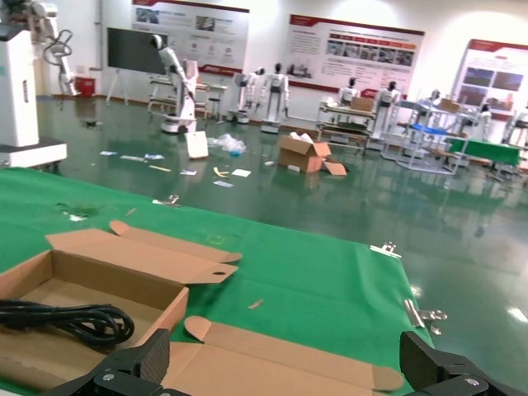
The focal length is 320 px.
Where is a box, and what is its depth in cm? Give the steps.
Location: (301, 154)
Endpoints: (279, 151), (322, 159)
Apparent size = sqrt((322 - 279)^2 + (159 - 151)^2) = 44 px
Physical size: about 61.5 cm
Depth = focal length * physical size / apparent size = 320 * 61.5 / 44 = 447.3 cm
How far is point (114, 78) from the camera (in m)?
6.817
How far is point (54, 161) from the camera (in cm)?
298.4
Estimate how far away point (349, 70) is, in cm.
583.2
